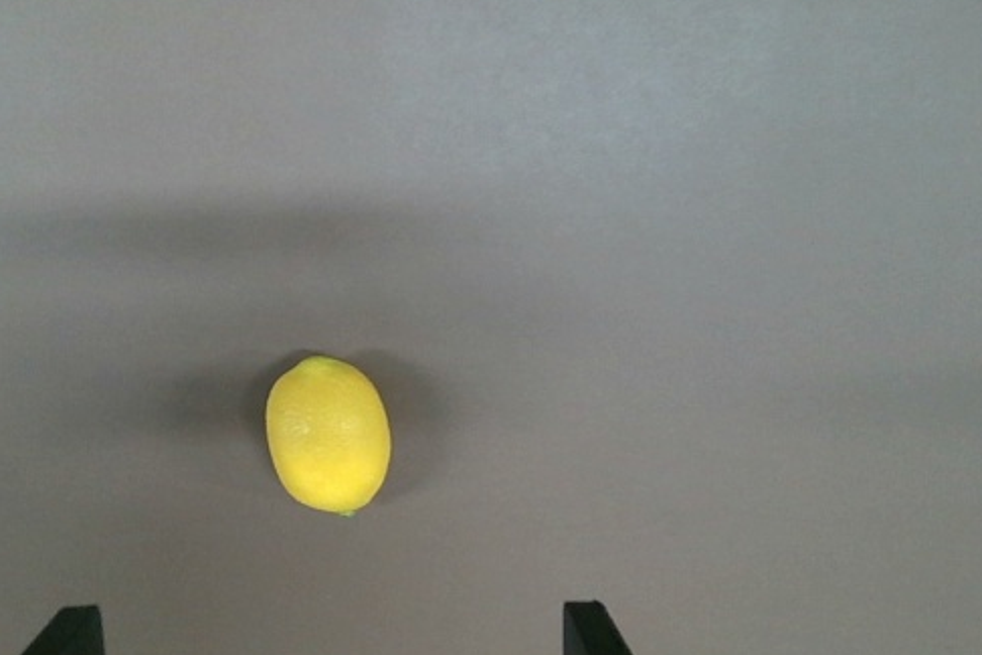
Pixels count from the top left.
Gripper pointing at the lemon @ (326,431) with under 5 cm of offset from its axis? Yes.
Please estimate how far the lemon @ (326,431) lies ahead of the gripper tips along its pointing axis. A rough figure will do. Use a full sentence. For the fingertips to be even with the lemon @ (326,431), the arm must advance 21 cm.
